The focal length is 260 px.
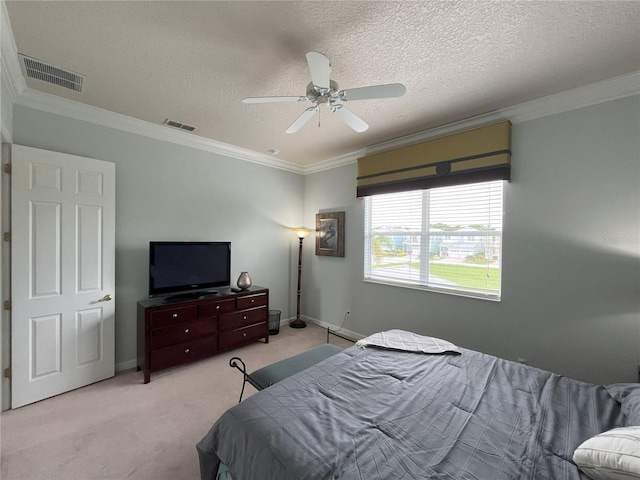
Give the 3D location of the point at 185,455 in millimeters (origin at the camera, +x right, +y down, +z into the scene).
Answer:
(-914, 1465, 1787)

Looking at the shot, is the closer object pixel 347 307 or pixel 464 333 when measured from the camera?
pixel 464 333

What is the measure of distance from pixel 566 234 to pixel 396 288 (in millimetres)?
1772

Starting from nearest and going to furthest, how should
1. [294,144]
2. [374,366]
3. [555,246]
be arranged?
[374,366] → [555,246] → [294,144]

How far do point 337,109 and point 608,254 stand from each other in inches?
97.3

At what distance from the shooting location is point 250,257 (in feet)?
13.3

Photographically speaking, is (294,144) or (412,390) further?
(294,144)

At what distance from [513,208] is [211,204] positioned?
355 cm

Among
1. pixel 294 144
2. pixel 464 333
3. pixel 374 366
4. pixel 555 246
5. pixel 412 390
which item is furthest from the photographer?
pixel 294 144

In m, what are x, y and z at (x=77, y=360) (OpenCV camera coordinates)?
(-2.33, 1.16, 2.52)

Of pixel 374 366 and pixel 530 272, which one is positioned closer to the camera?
pixel 374 366

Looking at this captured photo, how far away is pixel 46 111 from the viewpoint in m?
2.47

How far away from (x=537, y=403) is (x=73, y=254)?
12.3ft

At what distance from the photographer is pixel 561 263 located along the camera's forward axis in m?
2.33

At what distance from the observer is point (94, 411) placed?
2.21 m

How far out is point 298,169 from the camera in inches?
182

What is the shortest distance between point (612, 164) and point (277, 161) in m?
3.80

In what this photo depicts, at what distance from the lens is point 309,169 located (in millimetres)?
4621

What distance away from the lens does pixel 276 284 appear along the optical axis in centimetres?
441

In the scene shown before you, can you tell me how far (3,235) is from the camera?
220 centimetres

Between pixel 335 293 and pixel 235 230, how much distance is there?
1.82m

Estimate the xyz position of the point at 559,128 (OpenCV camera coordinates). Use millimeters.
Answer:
(2138, -996, 2348)

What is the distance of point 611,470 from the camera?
91 centimetres
